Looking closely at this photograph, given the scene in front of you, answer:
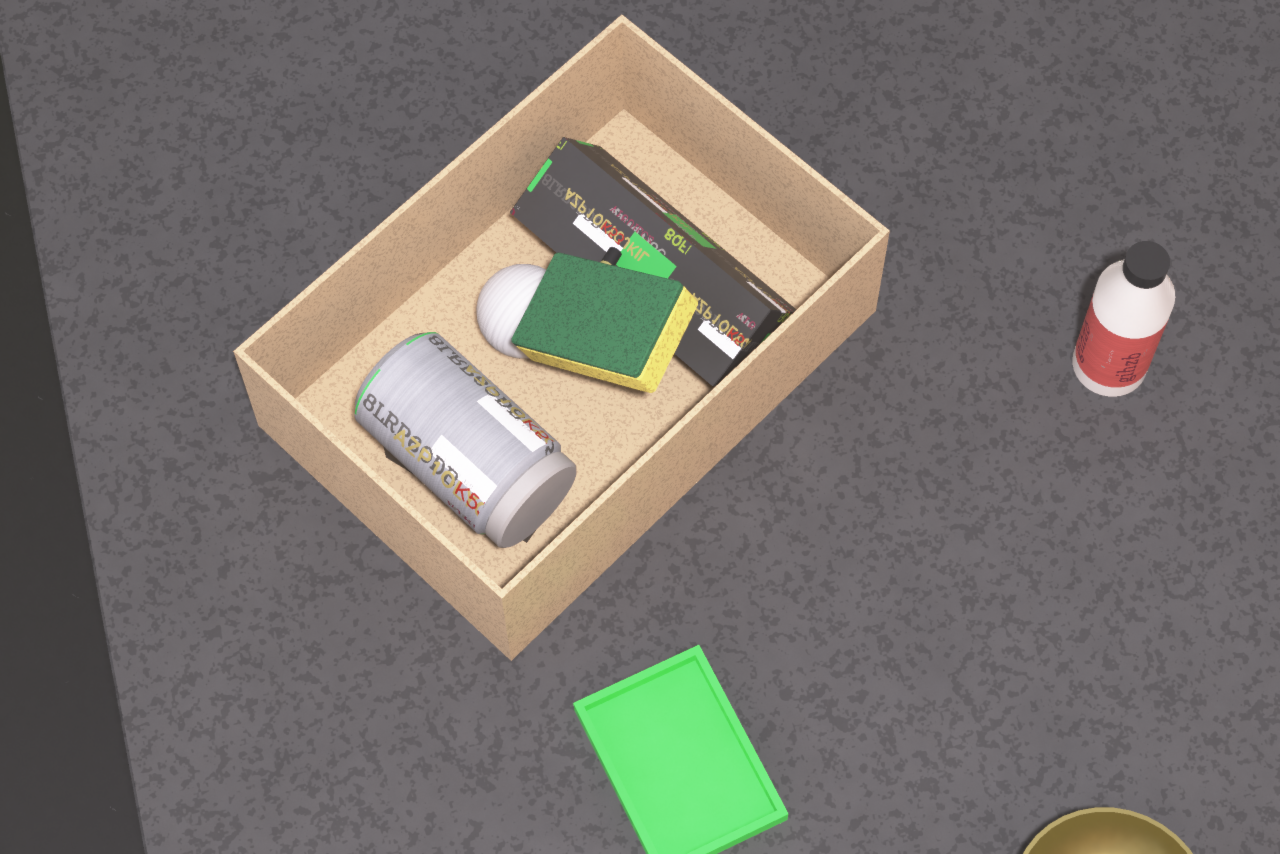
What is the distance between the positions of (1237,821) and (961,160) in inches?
21.30

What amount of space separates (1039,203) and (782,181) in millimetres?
217

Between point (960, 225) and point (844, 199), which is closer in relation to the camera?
point (844, 199)

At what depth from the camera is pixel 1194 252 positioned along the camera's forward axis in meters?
1.876

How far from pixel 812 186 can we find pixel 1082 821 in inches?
18.84

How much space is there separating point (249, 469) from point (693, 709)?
366 millimetres

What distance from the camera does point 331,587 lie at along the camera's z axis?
5.792 feet

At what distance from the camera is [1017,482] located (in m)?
1.797

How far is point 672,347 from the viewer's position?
1.698 meters

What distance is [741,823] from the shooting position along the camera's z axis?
1689 millimetres

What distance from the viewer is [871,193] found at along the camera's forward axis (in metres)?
1.899

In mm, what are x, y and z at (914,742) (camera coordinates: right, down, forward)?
(188, 216, 1716)

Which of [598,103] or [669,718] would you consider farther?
[598,103]

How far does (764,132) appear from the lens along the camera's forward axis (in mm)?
1782

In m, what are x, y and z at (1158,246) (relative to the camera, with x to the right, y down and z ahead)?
(0.351, -0.122, 1.700)

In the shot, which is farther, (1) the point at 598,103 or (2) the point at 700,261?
(1) the point at 598,103

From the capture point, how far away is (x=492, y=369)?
1834 millimetres
